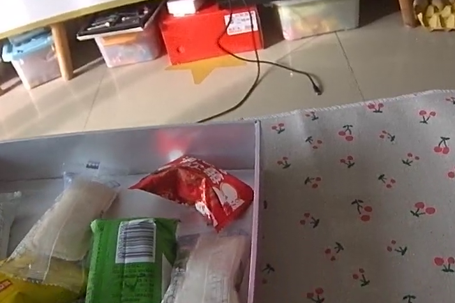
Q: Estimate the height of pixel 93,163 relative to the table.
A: 2 cm
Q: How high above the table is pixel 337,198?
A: 0 cm
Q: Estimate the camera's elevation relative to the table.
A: 24 cm
